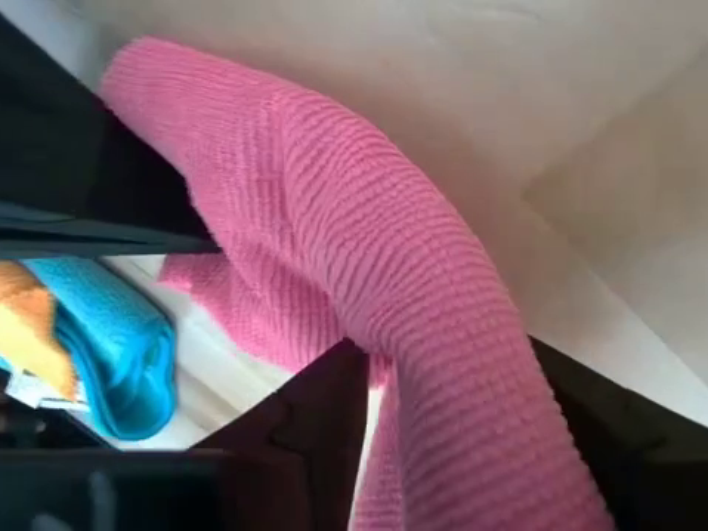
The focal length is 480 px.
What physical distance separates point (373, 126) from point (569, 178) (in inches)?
1.57

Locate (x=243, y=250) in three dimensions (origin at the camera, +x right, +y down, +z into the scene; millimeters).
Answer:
(-25, -3, 114)

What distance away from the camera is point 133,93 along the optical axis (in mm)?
114

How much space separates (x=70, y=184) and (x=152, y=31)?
4.1 centimetres

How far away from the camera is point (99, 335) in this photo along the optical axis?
7.90 inches

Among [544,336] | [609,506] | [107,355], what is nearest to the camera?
[609,506]

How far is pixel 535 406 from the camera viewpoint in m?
0.071

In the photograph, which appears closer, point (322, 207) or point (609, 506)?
point (609, 506)

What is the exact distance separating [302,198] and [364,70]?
1.16 inches

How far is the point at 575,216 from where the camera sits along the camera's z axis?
0.307 ft

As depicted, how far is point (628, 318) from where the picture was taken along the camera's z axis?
0.102m

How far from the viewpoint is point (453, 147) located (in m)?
0.098

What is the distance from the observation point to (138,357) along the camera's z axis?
0.666 feet

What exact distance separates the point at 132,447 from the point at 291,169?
28.4 centimetres

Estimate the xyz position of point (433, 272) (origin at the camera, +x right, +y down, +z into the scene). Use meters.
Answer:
(0.014, 0.001, 0.081)

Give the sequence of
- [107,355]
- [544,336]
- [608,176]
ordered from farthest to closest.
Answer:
[107,355]
[544,336]
[608,176]

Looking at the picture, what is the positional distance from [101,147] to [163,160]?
13 mm

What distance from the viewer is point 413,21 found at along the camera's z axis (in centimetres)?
8.7

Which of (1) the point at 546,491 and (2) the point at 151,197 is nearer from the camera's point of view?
(1) the point at 546,491

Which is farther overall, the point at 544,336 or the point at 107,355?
the point at 107,355

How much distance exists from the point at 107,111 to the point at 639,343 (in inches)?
5.32

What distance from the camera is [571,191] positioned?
0.298ft

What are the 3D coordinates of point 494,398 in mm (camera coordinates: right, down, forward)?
(21, 20, 71)
